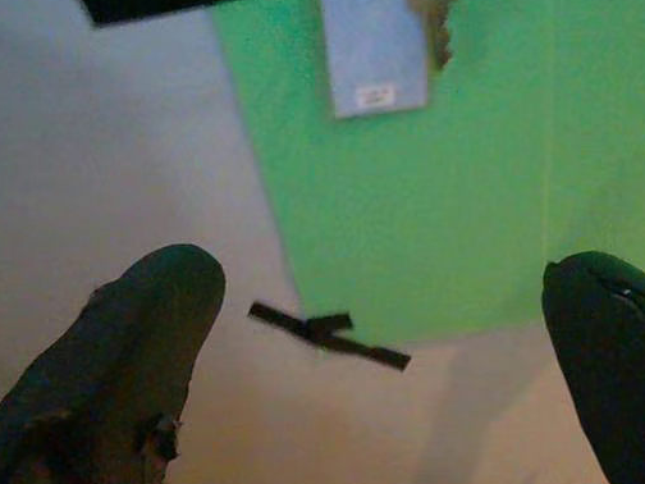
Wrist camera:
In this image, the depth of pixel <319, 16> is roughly 25.1 centimeters.
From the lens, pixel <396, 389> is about 42.6 centimeters away.
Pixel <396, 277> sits 35.4 centimeters from the camera.
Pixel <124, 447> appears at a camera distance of 6.6 centimeters.
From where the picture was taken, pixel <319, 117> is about 28.4 centimeters away.
